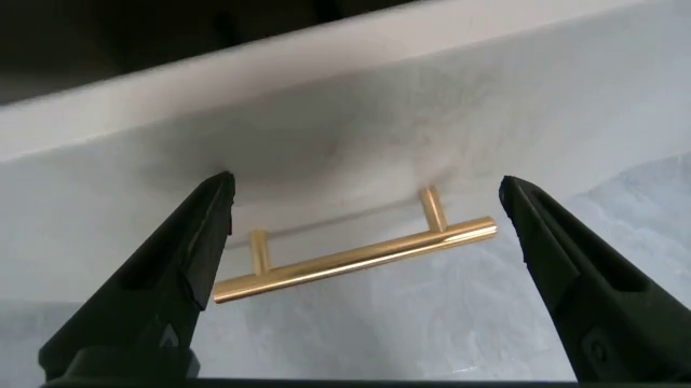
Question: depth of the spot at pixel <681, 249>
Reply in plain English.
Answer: The camera sees the spot at pixel <681, 249> at a depth of 577 mm.

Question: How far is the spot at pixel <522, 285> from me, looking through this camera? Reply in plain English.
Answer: Measured from the camera, the spot at pixel <522, 285> is 580 mm away.

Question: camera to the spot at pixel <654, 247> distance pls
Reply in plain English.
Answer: In this image, the depth of the spot at pixel <654, 247> is roughly 582 mm.

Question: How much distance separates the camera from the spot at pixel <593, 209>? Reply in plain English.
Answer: In camera coordinates, the spot at pixel <593, 209> has a depth of 609 mm.

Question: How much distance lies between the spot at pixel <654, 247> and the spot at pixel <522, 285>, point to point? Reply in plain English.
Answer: The direct distance between the spot at pixel <654, 247> and the spot at pixel <522, 285> works out to 233 mm.

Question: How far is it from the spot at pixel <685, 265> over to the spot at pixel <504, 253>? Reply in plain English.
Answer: The distance of the spot at pixel <685, 265> from the spot at pixel <504, 253> is about 288 mm.

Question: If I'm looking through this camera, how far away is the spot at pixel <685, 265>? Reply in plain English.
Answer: The camera sees the spot at pixel <685, 265> at a depth of 572 mm.

